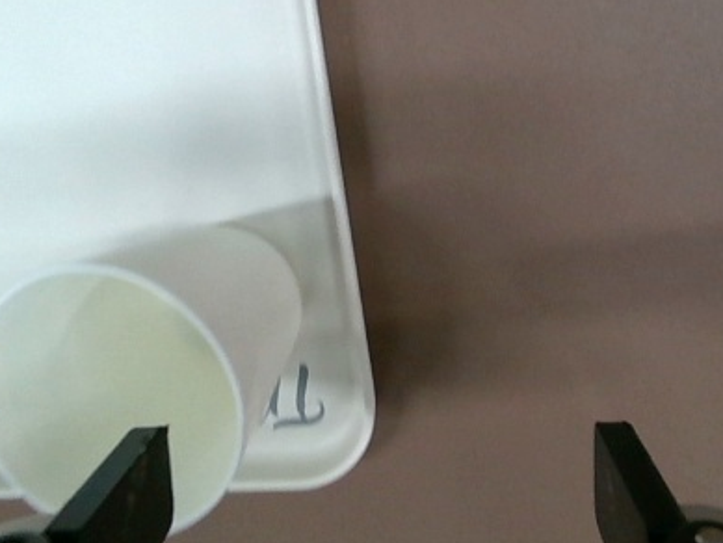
1. Horizontal alignment with the cup at <171, 330> requires moving which way, left or right?
left
2. How far does the TCP still need to travel forward to reach the level of the cup at <171, 330>?
10.1 centimetres
